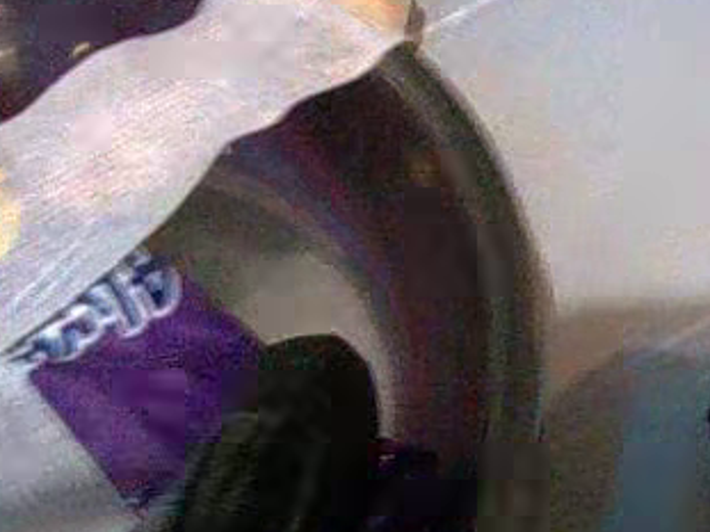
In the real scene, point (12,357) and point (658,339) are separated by 79 mm, point to point.
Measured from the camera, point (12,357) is 114 mm away.
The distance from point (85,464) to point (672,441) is 67 mm.
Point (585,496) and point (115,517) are 52 mm apart.
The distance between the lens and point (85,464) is 106 mm.
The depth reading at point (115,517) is 102 mm.
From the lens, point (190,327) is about 118 mm away.
